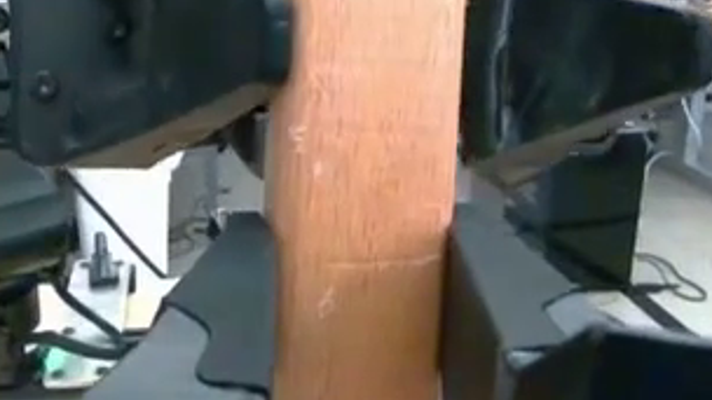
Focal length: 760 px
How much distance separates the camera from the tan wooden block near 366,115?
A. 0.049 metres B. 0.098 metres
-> B
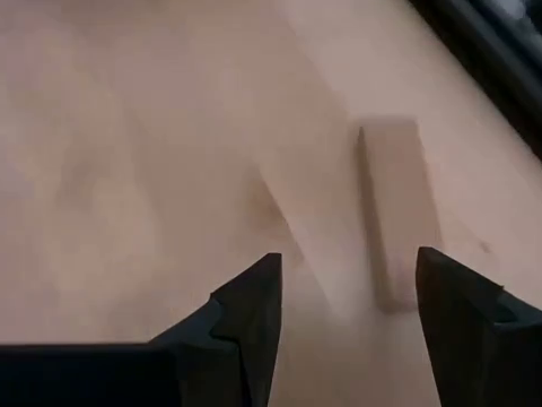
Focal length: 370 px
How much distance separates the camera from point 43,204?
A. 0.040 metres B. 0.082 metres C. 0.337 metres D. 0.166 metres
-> D
